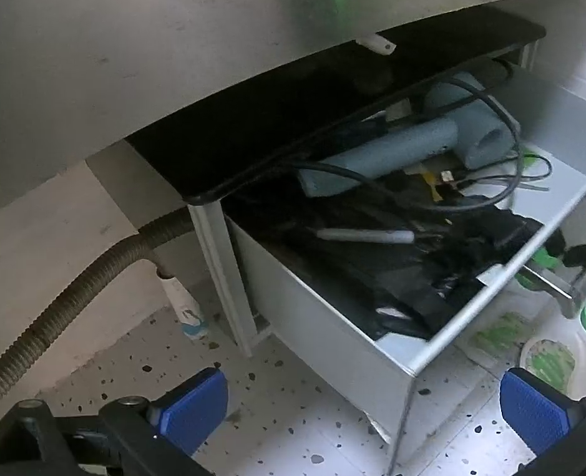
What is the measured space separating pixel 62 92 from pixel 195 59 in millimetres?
45

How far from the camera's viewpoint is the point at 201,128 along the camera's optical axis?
0.322 meters

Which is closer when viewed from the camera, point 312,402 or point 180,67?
point 180,67

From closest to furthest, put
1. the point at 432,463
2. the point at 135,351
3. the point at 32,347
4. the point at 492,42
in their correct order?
the point at 492,42
the point at 32,347
the point at 432,463
the point at 135,351

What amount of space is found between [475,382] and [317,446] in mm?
302

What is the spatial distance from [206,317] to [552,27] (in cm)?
75.7

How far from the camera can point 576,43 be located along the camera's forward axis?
0.437 metres

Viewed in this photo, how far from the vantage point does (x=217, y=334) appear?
87.4cm

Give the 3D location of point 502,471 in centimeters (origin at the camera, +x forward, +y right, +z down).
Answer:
(62.6, 32.8, 38.0)

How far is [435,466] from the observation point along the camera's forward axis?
65.3cm

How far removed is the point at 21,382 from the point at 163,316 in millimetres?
340

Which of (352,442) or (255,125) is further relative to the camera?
(352,442)

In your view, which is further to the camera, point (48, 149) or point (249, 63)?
point (249, 63)

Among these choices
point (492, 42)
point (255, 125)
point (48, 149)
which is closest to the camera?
point (48, 149)

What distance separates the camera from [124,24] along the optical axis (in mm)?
120

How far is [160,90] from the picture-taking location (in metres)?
0.141

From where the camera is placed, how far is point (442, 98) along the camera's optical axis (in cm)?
44.3

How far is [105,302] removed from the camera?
2.760ft

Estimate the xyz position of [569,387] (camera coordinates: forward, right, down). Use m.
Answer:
(0.603, 0.425, 0.233)

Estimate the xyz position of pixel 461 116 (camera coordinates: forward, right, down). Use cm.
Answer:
(44.6, 17.0, -12.8)

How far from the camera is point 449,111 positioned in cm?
44.1

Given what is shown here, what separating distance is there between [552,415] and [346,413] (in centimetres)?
69.1

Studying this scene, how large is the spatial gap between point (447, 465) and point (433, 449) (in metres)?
0.037
